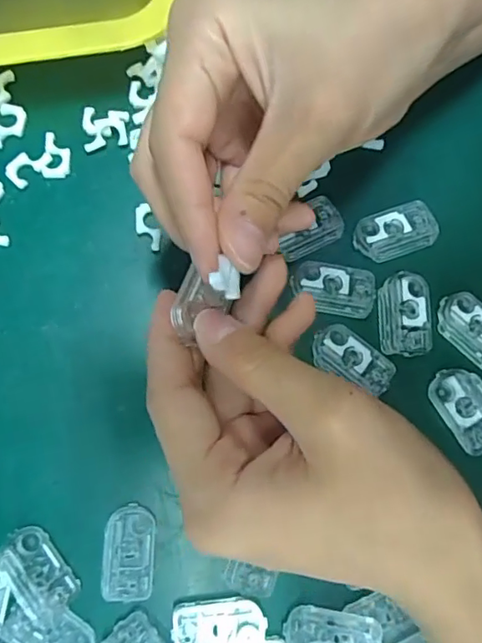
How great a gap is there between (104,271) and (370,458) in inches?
5.93

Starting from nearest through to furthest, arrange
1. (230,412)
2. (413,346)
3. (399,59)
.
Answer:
(399,59)
(230,412)
(413,346)

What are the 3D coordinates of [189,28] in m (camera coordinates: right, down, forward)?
(-0.015, -0.085, 0.155)

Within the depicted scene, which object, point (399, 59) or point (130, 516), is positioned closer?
point (399, 59)

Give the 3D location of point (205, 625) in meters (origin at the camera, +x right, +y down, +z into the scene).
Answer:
(-0.014, 0.123, 0.205)

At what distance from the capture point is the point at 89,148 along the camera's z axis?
24.6 cm

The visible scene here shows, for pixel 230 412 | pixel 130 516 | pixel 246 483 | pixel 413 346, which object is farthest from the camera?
pixel 413 346

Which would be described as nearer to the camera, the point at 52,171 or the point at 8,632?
the point at 8,632

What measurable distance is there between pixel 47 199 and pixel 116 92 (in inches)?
2.50

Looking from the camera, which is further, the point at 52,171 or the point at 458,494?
the point at 52,171

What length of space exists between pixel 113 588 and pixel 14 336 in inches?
4.56

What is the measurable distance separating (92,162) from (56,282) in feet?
0.20

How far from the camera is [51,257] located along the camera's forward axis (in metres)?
0.24

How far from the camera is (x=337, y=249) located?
0.25 metres

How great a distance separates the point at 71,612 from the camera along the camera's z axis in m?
0.20

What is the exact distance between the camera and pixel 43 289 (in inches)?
9.19

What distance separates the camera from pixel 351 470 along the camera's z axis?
13.8cm

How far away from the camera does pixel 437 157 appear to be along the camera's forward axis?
0.25m

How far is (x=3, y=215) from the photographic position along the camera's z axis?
23.7 cm

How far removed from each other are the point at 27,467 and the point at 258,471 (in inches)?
5.05

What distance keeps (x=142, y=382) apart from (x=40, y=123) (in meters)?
0.13

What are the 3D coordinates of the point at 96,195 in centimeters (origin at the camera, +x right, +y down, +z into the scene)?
(-6.8, -5.9, 24.3)

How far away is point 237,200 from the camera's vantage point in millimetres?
160
